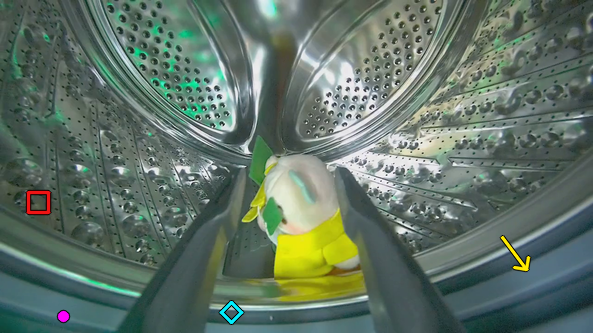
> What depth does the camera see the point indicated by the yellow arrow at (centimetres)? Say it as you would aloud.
ten centimetres
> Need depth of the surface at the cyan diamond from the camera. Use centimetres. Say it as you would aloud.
fourteen centimetres
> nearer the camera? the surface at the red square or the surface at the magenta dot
the surface at the magenta dot
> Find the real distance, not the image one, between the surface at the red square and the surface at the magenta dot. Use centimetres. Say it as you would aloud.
seven centimetres
